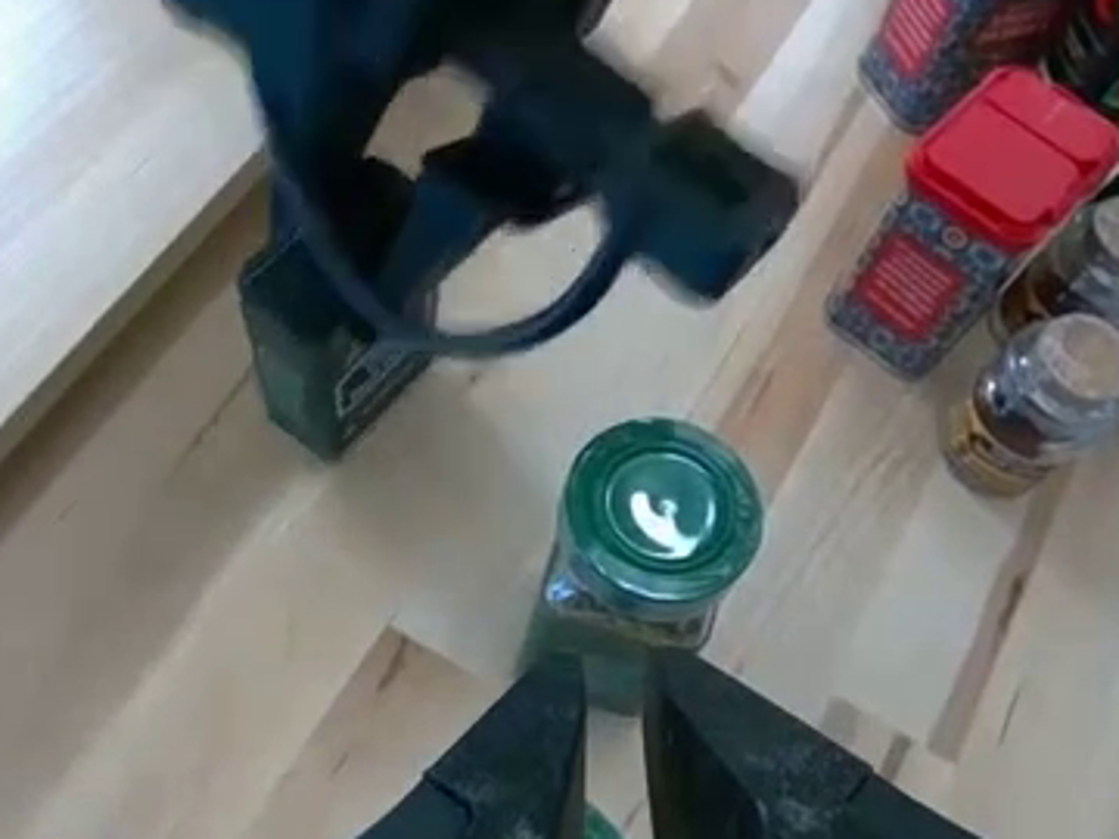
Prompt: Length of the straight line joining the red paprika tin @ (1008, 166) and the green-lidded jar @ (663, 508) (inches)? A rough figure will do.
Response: Around 7 in.

